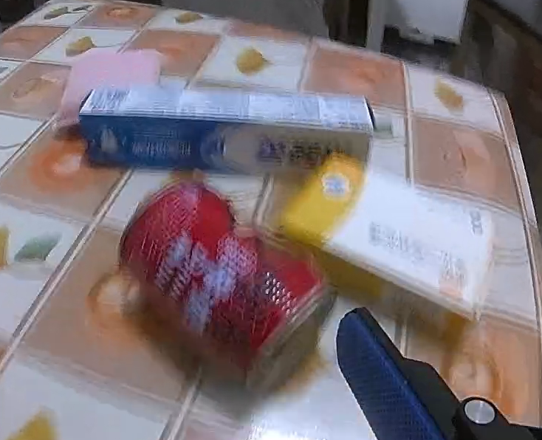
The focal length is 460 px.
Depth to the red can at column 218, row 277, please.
~7 in.
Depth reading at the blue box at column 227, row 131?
~12 in.
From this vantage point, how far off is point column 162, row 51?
~17 in.
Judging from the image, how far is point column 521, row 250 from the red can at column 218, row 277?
~9 in.
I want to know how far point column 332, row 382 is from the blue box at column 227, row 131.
~7 in.
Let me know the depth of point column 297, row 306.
~7 in.
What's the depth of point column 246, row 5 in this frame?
~50 in.
